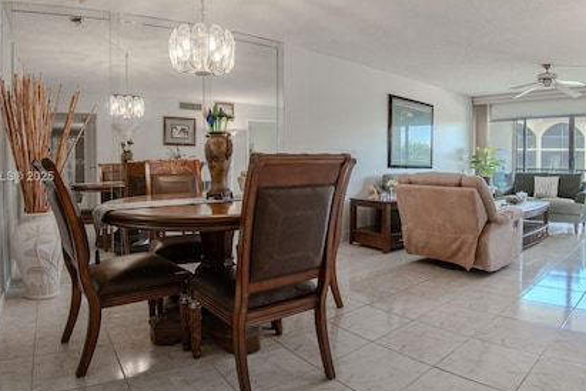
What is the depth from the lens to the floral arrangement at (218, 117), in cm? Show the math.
Edge pixels: (203, 116), (233, 116)
True span across the line of sight ≈ 17.6 cm
Span in pixels = 233 - 203 = 30 px
Focal length ≈ 390 px
Distance = focal length · true span / span in pixels = 390 · 17.6 / 30 = 228.8 cm
